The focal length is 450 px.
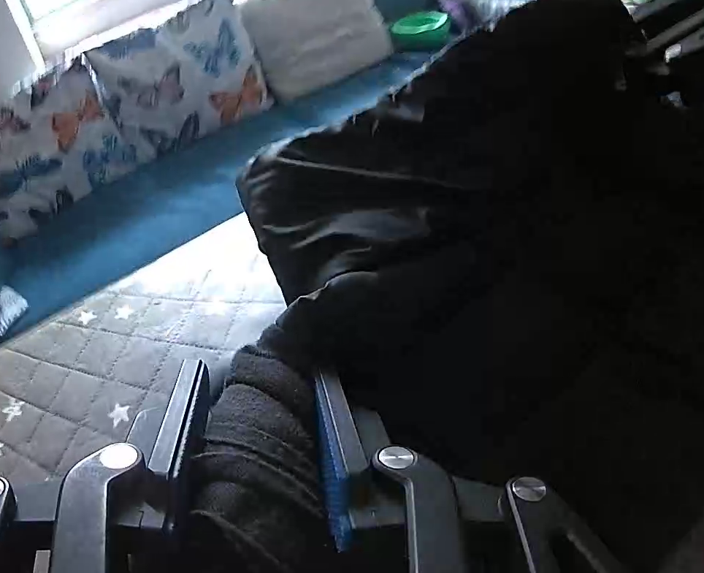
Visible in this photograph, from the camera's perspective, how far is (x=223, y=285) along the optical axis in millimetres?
522

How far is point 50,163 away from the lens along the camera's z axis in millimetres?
1463

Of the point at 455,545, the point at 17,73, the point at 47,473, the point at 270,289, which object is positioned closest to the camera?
the point at 455,545

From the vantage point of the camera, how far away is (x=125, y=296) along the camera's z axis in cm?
54.1

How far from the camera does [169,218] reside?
1344mm

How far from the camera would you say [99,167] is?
5.226ft

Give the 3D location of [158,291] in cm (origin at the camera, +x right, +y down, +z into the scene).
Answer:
(-24.5, 0.9, 53.6)

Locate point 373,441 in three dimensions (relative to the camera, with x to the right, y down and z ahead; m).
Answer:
(0.006, 0.033, 0.093)

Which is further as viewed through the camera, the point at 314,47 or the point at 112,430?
the point at 314,47

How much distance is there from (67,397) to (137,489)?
46.5cm

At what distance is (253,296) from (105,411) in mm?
211

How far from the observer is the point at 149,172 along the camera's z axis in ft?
5.323

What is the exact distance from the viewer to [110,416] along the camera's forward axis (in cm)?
40.4

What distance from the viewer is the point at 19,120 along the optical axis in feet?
4.388

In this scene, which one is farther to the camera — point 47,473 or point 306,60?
point 306,60

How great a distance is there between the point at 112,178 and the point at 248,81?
2.386ft

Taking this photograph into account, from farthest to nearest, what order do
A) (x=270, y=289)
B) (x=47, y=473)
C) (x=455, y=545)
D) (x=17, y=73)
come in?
(x=17, y=73), (x=270, y=289), (x=47, y=473), (x=455, y=545)

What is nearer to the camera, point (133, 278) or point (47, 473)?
point (47, 473)

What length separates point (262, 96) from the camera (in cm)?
181.1

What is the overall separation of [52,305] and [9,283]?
1.134ft

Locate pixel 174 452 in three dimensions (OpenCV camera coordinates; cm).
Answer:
(-3.3, 3.3, 7.9)

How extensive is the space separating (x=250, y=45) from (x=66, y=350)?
5.424 feet

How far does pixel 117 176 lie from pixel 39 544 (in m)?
1.918
